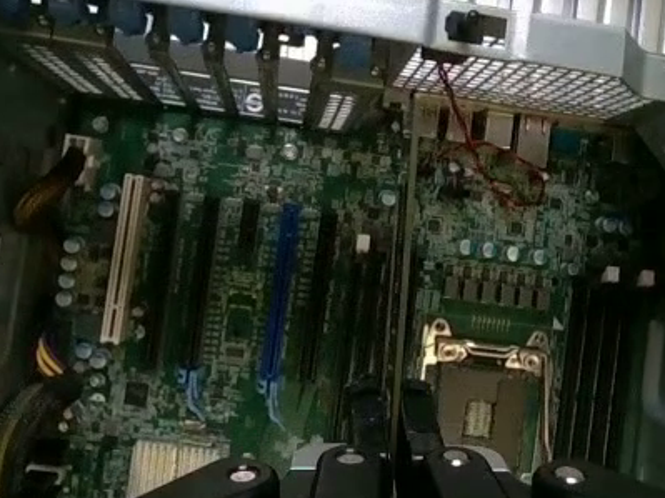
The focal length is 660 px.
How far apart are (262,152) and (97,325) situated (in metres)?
0.124

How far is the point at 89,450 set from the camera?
0.344 meters

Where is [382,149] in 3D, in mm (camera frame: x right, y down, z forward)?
(27, -55, 358)

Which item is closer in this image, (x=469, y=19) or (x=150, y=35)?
(x=469, y=19)

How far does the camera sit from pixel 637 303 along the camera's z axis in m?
0.368

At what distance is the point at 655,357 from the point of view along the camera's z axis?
1.198 feet

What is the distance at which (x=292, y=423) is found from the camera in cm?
35.3

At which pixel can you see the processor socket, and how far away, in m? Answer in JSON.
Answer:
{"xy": [485, 372], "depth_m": 0.360}

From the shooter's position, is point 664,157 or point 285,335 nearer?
point 664,157

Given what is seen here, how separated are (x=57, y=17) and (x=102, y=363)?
18.0 cm

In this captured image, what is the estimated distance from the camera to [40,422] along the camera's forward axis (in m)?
0.267

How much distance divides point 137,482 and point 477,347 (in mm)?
190

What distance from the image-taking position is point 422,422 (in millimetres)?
139

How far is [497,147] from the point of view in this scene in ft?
1.097

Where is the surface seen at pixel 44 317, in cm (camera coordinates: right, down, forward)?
(-15.0, 3.5, 34.2)

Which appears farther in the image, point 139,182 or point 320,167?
point 320,167

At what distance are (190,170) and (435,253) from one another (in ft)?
0.458

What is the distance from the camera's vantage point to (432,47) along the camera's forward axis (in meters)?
0.207

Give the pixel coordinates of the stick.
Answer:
(404, 247)
